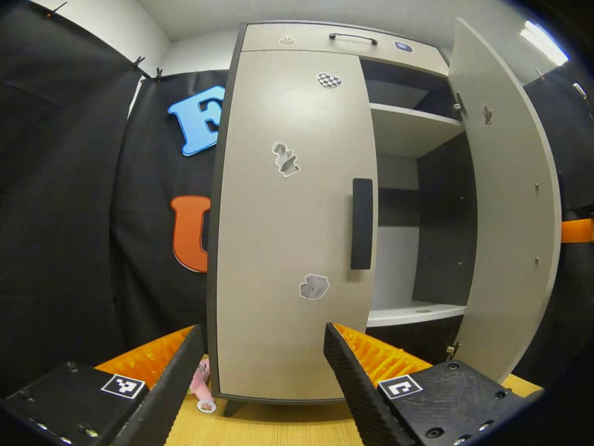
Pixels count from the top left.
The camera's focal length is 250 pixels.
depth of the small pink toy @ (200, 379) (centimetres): 46.2
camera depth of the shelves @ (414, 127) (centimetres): 45.4
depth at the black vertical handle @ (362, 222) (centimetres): 34.0
